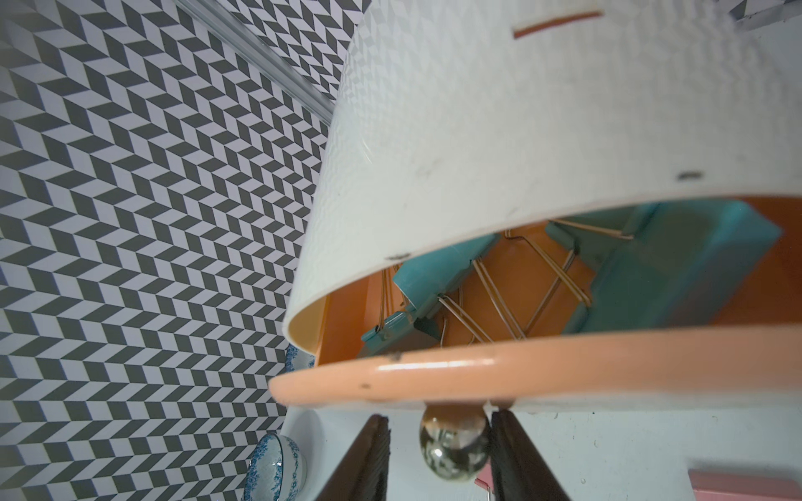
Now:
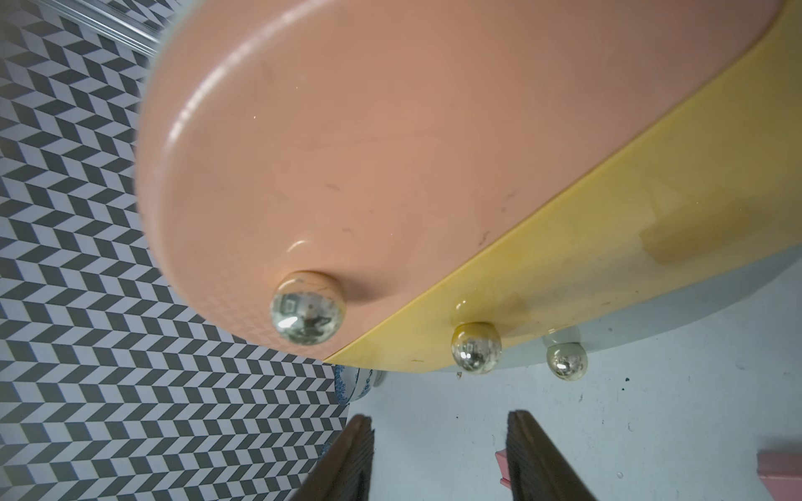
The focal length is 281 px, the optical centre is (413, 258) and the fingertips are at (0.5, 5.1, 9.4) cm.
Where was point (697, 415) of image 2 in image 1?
[648, 440]
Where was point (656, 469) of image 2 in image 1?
[612, 478]
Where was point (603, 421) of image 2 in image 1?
[574, 437]
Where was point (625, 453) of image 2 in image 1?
[590, 463]
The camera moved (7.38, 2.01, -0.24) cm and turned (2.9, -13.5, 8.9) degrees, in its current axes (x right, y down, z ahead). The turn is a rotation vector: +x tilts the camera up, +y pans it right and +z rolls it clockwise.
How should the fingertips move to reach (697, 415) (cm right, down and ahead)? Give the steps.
Same point in image 1: (648, 440)
Lens distortion: small
Without the rotation = (648, 440) rotated by (-2.9, 13.5, -8.9) degrees = (846, 463)
Shift in x = 846 - 697 = 149 px
Pixels from centre = 846 - 413 = 433 px
Depth = (focal length * move right - pixels from centre * move ahead) / shift = (281 * 7.38 - 433 * (-0.24)) / 149 = (2073.78 - (-103.92)) / 149 = 2177.7 / 149 = 14.6 cm
Right of the camera: about 14.8 cm
Down from the camera: about 7.6 cm
Offset = (right, down, depth) - fingertips = (14.8, 7.6, 14.6) - (0.5, 5.1, 9.4) = (14.3, 2.5, 5.2) cm
Between the fingers? no
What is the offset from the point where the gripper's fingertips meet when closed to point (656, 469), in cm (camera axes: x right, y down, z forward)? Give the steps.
Same point in image 1: (612, 478)
Lens distortion: small
Without the rotation = (612, 478) rotated by (-2.9, 13.5, -8.9) degrees = (797, 515)
Shift in x = 797 - 656 = 141 px
Pixels from centre = 797 - 413 = 384 px
Depth = (focal length * move right - pixels from centre * move ahead) / shift = (281 * 7.38 - 384 * (-0.24)) / 141 = (2073.78 - (-92.16)) / 141 = 2165.94 / 141 = 15.4 cm
Right of the camera: about 13.4 cm
Down from the camera: about 10.9 cm
Offset = (right, down, depth) - fingertips = (13.4, 10.9, 15.4) - (0.5, 5.1, 9.4) = (12.9, 5.8, 6.0) cm
Between the fingers? no
